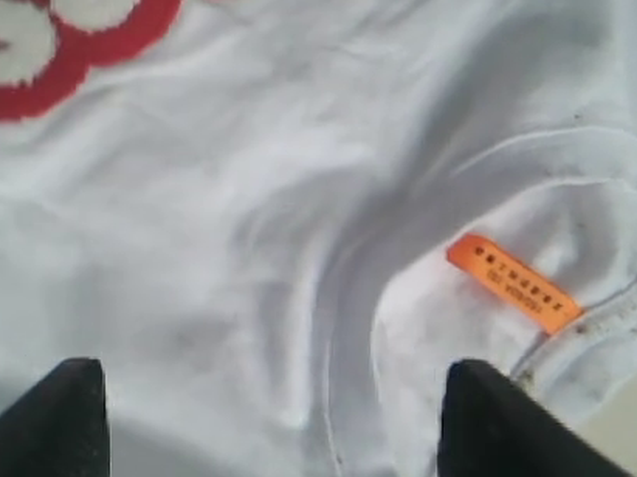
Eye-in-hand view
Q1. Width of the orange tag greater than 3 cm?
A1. No.

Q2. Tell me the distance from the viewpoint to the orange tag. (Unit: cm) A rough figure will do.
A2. 25 cm.

